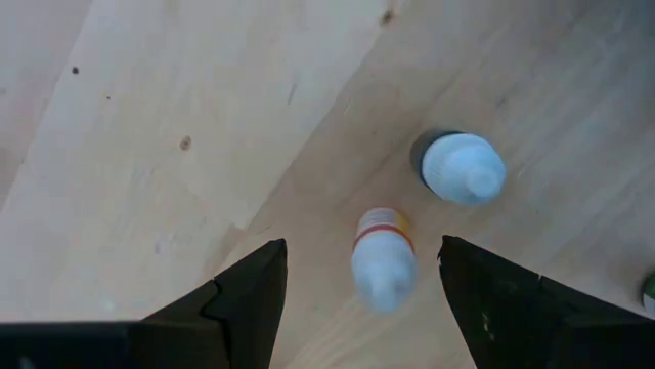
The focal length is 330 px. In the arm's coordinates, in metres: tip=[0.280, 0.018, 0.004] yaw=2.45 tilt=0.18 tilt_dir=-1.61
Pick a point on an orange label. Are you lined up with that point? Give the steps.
Orange label: pixel (398, 221)
Spot straight below the gripper: (361, 245)
Gap right in the image ≈ 0.012 m
Gap up in the image ≈ 0.009 m
Image right, in the arm's axes = (cos(yaw), sin(yaw)) = (cos(2.45), sin(2.45)) = (-0.770, 0.638)
Image up, in the arm's axes = (-sin(yaw), cos(yaw)) = (-0.638, -0.770)
Move = gap right * image right + gap up * image up = 0.012 * (-0.770, 0.638) + 0.009 * (-0.638, -0.770) = (-0.015, 0.001) m
New position = tip + move = (0.280, 0.018) + (-0.015, 0.001) = (0.265, 0.019) m
Length of the move = sqrt((-0.015)^2 + 0.001^2) = 0.015 m
Lined up (within 0.02 m)? 0.015 < 0.02, so yes
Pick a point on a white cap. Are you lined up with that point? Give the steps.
White cap: pixel (463, 167)
Spot straight below the gripper: (361, 245)
Gap right in the image ≈ 0.022 m
Gap up in the image ≈ 0.031 m
Image right, in the arm's axes = (cos(yaw), sin(yaw)) = (cos(2.45), sin(2.45)) = (-0.770, 0.638)
Image up, in the arm's axes = (-sin(yaw), cos(yaw)) = (-0.638, -0.770)
Move = gap right * image right + gap up * image up = 0.022 * (-0.770, 0.638) + 0.031 * (-0.638, -0.770) = (-0.037, -0.010) m
New position = tip + move = (0.280, 0.018) + (-0.037, -0.010) = (0.243, 0.008) m
Length of the move = sqrt((-0.037)^2 + (-0.010)^2) = 0.038 m
Lined up (within 0.02 m)? 0.038 >= 0.02, so no
